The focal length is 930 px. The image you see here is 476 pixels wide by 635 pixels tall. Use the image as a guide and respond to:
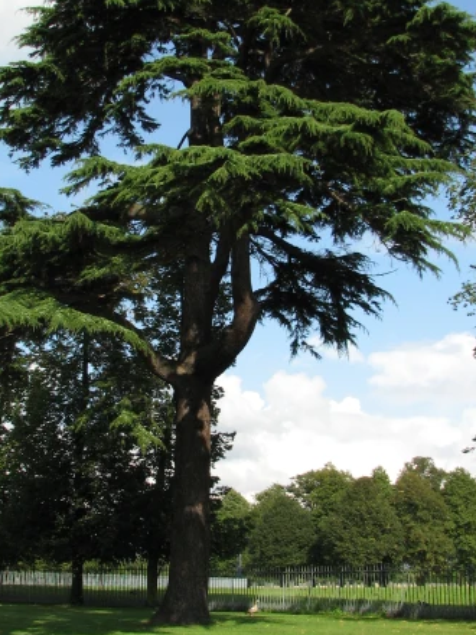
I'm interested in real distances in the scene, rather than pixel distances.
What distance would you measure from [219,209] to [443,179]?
4051 millimetres

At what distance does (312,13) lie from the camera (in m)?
19.9

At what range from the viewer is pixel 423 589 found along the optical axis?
3185 cm

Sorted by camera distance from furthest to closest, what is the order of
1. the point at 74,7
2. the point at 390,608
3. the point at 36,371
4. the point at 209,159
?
the point at 36,371 > the point at 390,608 > the point at 74,7 > the point at 209,159

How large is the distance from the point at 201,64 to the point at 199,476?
9.37m

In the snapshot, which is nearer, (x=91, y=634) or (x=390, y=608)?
(x=91, y=634)

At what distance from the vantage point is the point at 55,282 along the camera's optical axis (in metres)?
19.5

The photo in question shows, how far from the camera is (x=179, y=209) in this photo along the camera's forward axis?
18.4m

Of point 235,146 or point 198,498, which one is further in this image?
point 198,498

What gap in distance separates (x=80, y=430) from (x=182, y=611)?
1395 cm

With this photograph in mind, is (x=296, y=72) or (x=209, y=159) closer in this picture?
(x=209, y=159)

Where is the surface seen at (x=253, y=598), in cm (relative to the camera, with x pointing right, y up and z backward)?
(53, -1007, -3339)

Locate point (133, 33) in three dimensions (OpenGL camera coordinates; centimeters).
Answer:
(-230, 623, -2021)

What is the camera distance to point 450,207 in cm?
2340

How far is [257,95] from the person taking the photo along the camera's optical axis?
59.6 ft

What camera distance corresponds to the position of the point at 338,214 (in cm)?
1961

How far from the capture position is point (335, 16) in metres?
19.8

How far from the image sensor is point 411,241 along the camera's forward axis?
1759 cm

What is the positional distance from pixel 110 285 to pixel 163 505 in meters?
16.8

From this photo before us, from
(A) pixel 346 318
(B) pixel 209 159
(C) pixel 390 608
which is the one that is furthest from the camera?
(C) pixel 390 608

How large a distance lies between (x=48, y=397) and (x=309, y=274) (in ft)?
58.1

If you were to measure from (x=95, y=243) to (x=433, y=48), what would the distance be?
26.3ft

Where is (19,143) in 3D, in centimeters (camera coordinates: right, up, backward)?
(-519, 413, -2179)
